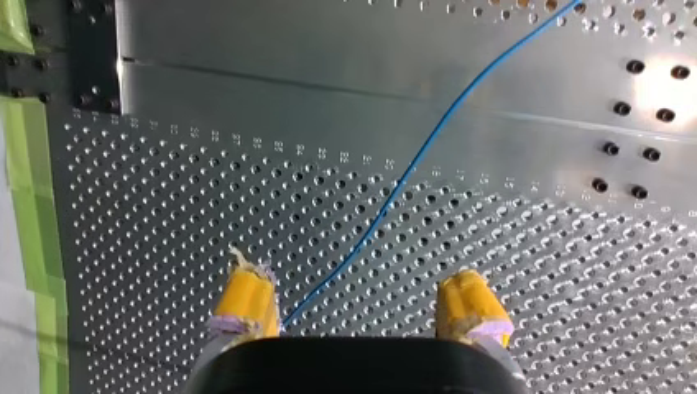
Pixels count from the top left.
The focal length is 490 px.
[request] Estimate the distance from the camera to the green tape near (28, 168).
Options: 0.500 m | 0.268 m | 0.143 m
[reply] 0.500 m
